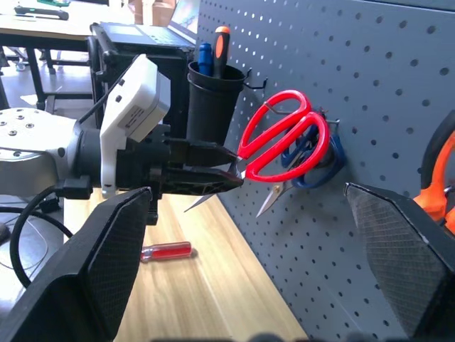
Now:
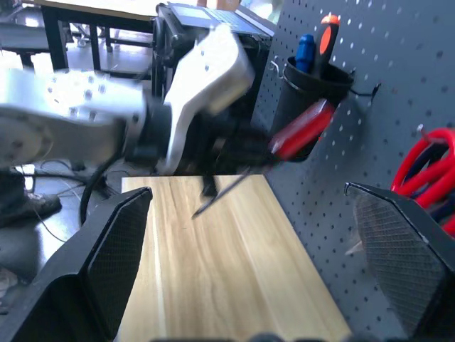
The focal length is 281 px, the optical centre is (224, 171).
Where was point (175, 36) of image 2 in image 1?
[106, 52]
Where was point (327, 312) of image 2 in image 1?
[257, 277]
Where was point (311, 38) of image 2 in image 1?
[209, 46]
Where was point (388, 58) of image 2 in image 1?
[269, 57]
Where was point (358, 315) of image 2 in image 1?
[280, 273]
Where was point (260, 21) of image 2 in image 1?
[189, 34]
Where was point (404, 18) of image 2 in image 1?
[274, 26]
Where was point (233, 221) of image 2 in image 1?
[173, 213]
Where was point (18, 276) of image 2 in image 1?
out of view
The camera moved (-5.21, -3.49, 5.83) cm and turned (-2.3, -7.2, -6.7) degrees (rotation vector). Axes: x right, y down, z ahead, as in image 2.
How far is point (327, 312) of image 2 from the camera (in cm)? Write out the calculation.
Same point in image 1: (257, 277)
Lens distortion: small
With the camera's turn undone = (257, 277) rotated by (2.3, 7.2, 6.7) degrees = (281, 271)
Disparity in x = 281 − 327 = -46 px
Pixels from centre = 281 − 224 = 57 px
Depth = (focal length × move right − pixels from centre × move ahead) ÷ disparity = (281 × (-5.21) − 57 × 5.83) ÷ (-46) = (-1464.01 − 332.31) ÷ (-46) = -1796.32 ÷ (-46) = 39.1 cm
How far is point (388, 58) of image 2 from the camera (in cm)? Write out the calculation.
Same point in image 1: (269, 57)
Lens distortion: small
With the camera's turn undone = (269, 57) rotated by (2.3, 7.2, 6.7) degrees = (322, 48)
Disparity in x = 322 − 388 = -66 px
Pixels from centre = 322 − 224 = 98 px
Depth = (focal length × move right − pixels from centre × move ahead) ÷ disparity = (281 × (-5.21) − 98 × 5.83) ÷ (-66) = (-1464.01 − 571.34) ÷ (-66) = -2035.35 ÷ (-66) = 30.8 cm
